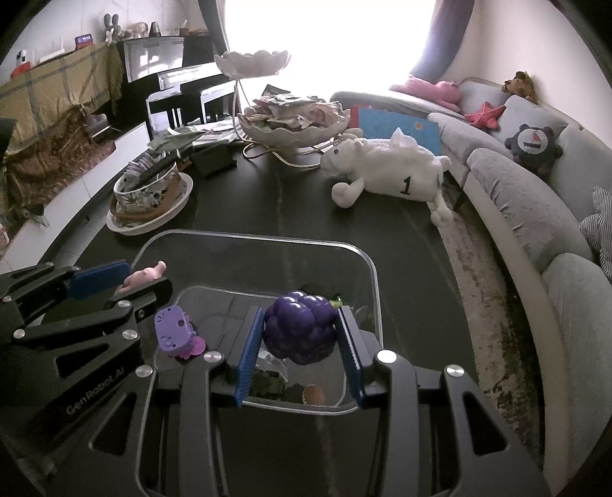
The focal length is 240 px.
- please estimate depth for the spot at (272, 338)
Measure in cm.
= 10.8
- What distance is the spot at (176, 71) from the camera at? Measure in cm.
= 117.7
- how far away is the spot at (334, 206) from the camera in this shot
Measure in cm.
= 41.9
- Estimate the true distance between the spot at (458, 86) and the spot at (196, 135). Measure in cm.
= 245.6
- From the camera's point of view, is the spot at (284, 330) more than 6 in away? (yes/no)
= no
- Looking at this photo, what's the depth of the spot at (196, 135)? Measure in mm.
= 484
